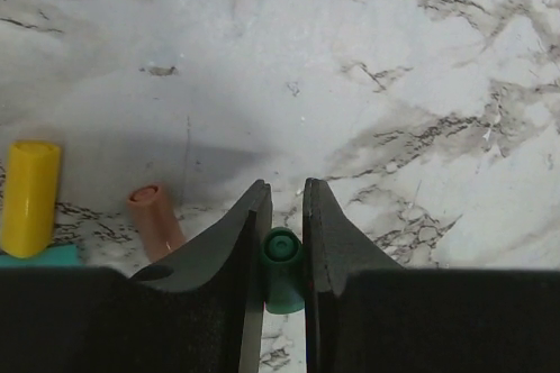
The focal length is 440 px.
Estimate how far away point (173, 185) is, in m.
0.148
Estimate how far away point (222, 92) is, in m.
0.146
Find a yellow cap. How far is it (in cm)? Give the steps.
Pixel: (32, 173)
Edges: (24, 258), (35, 141)
Size in the image = √((35 - 24)² + (258 - 141)²) = 118 px
True size ≈ 3.2 cm
Distance = focal length · true size / size in the image = 440 · 3.2 / 118 = 11.9 cm
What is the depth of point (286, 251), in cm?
12.5
